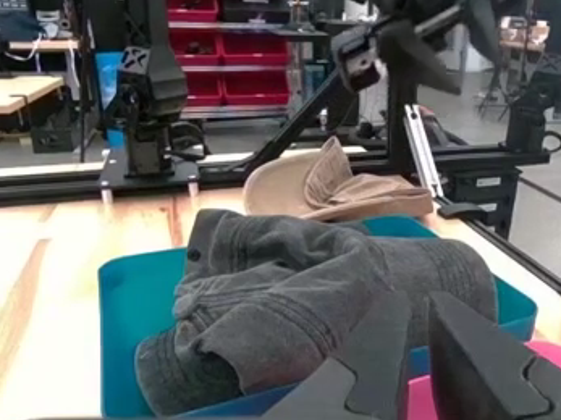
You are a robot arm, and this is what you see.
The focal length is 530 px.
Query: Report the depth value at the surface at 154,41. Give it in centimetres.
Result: 68.9 cm from the camera.
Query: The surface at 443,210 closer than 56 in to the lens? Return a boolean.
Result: True
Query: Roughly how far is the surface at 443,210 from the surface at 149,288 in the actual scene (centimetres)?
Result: About 40.7 cm, straight-line.
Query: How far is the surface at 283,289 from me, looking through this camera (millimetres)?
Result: Depth: 294 mm.
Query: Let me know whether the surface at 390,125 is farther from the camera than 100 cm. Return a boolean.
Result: False
